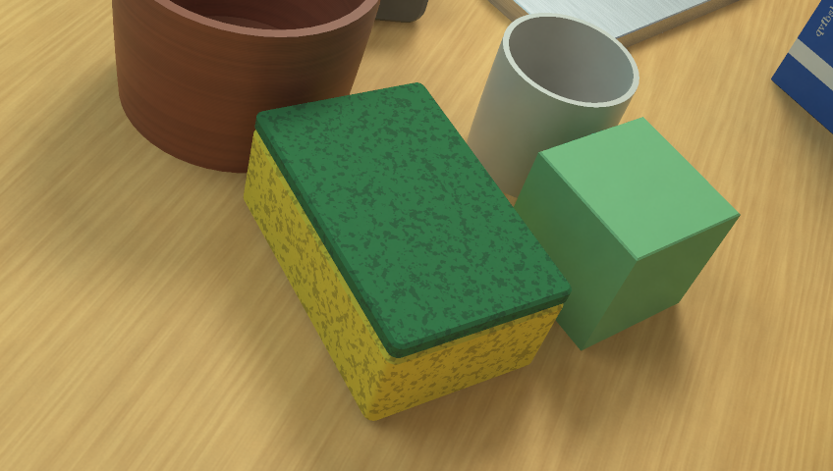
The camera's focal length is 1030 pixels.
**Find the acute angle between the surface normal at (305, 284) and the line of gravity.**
About 90 deg.

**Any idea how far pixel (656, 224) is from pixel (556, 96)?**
About 5.6 cm.

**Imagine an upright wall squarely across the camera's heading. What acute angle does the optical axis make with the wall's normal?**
About 47 deg.

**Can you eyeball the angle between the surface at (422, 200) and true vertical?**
About 90 deg.

